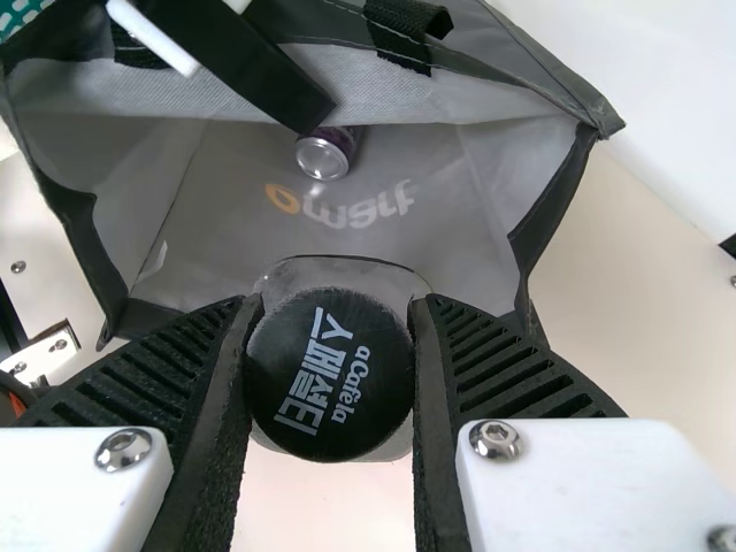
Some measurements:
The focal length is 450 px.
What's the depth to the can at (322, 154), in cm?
42.7 cm.
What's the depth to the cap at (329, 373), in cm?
9.5 cm.
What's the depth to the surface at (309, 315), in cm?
9.6 cm.
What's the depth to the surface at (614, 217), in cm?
46.1 cm.
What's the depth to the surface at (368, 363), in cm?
9.5 cm.
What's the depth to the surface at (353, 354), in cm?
9.5 cm.
